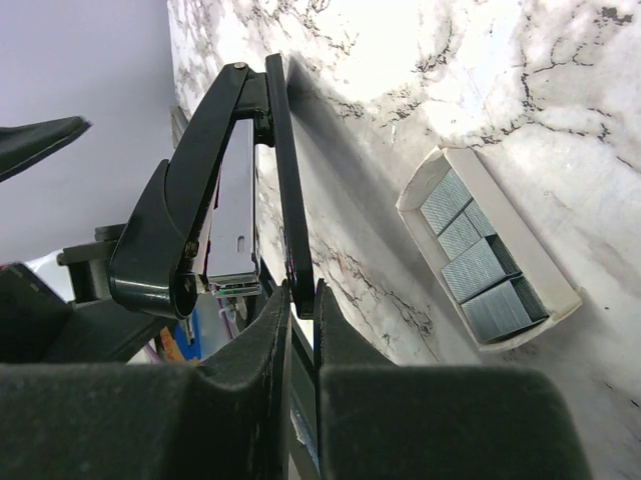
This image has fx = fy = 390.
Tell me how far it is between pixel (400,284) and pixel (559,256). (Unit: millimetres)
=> about 74 mm
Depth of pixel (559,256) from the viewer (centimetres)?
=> about 10.3 cm
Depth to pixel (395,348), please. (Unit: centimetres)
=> about 18.2 cm
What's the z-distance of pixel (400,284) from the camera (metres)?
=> about 0.169 m
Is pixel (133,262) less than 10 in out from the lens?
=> yes
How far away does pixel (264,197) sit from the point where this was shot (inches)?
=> about 11.9 in
